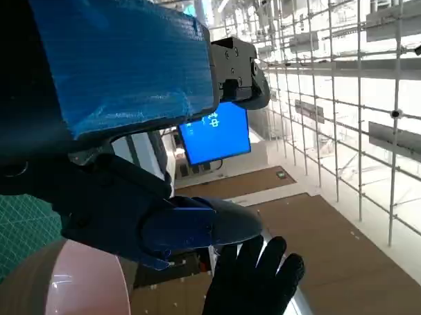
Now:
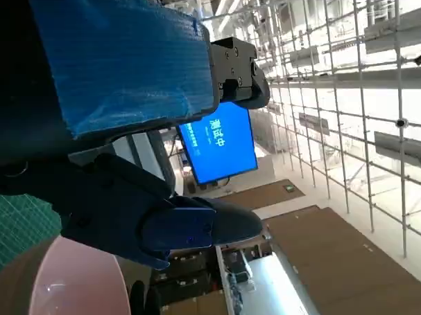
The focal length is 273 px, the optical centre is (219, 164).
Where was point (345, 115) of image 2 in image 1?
[341, 104]
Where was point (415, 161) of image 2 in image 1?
[407, 153]
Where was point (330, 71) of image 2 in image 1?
[329, 58]
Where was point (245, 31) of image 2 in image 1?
[245, 13]
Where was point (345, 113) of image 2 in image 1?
[341, 101]
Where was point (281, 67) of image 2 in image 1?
[280, 52]
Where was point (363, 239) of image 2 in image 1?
[352, 227]
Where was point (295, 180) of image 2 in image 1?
[288, 167]
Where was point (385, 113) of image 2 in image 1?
[381, 103]
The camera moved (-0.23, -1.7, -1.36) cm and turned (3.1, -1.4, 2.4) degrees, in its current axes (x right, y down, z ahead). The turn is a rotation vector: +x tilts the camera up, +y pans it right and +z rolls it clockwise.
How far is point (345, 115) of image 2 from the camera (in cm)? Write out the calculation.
In image 1: (341, 104)
Lens distortion: small
Corrected for the turn = (341, 104) rotated by (-3.1, 1.4, -2.4) degrees = (345, 114)
Shift in y = 114 - 115 = -1 px, too small to triangulate
Depth ≈ 358.6 cm
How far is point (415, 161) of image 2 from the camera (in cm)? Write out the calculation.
In image 1: (407, 153)
Lens distortion: small
Corrected for the turn = (407, 153) rotated by (-3.1, 1.4, -2.4) degrees = (416, 160)
Shift in x = 416 - 415 = 1 px, too small to triangulate
Depth ≈ 264.6 cm
